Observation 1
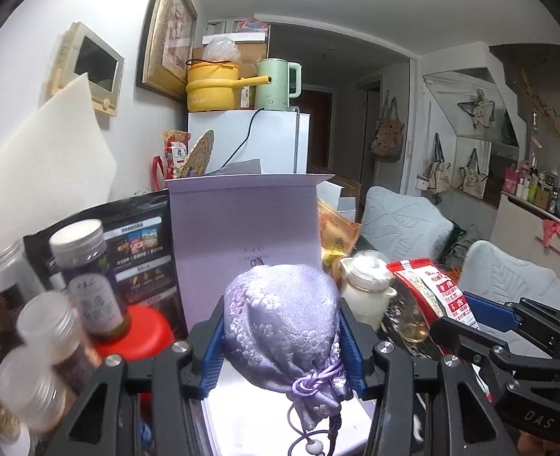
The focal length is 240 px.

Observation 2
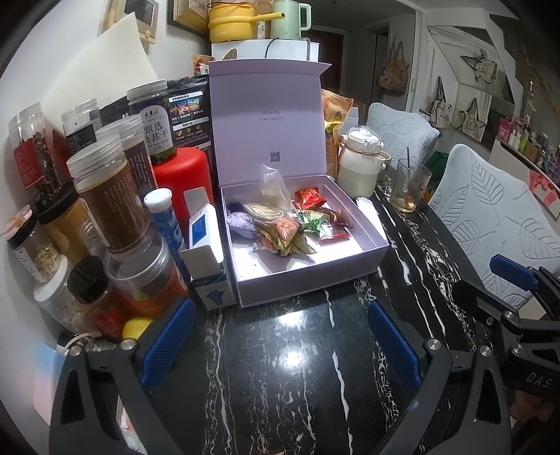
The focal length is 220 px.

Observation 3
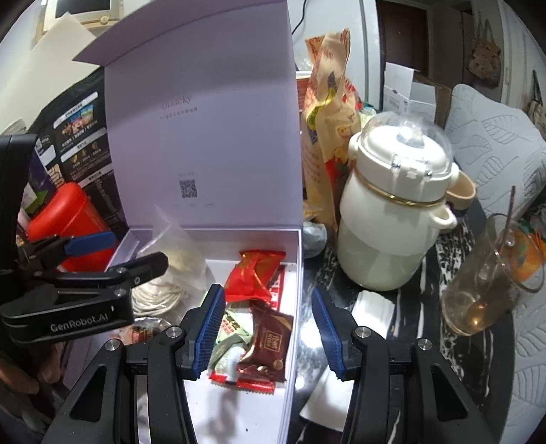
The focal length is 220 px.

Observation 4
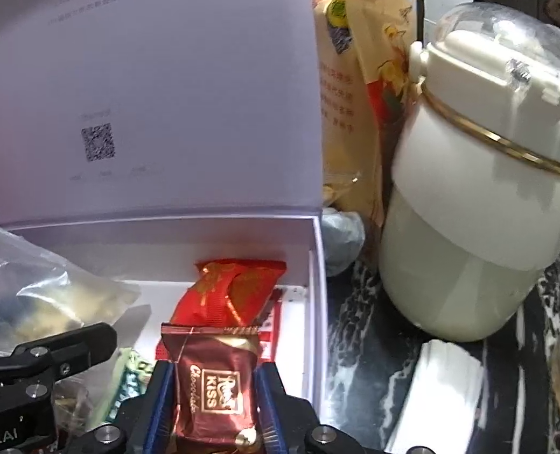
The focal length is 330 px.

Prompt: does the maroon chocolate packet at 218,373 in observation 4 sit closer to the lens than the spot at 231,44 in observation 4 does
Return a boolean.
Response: true

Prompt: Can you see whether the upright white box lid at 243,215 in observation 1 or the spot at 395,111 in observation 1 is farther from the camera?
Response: spot at 395,111 in observation 1

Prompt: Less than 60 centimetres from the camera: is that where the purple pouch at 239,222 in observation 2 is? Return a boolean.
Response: true

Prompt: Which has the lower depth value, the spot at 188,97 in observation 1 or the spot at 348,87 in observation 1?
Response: spot at 188,97 in observation 1

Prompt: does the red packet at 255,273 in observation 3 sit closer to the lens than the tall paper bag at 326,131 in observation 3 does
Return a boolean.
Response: false

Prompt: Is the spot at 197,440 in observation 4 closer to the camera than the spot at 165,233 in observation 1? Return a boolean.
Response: true

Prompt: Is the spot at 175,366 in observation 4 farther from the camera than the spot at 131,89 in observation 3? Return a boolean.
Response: false

